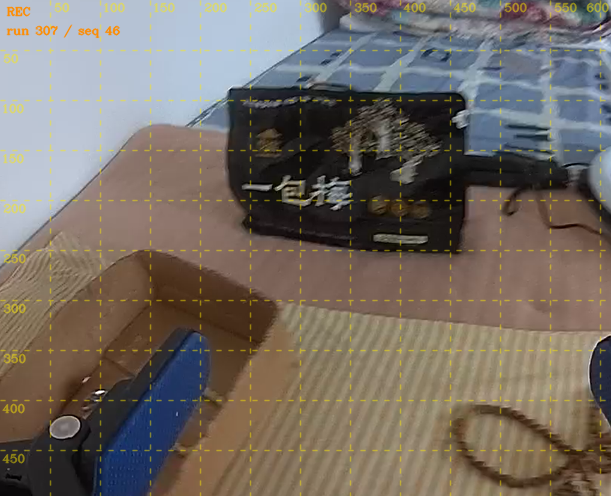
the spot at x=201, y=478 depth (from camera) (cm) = 25.7
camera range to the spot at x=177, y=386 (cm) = 9.8
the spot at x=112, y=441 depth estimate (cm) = 7.3
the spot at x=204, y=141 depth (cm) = 65.7
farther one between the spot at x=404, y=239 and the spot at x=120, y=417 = spot at x=404, y=239
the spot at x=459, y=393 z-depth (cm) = 30.4
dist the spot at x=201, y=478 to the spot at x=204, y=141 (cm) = 50.3
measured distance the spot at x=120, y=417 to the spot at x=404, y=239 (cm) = 36.5
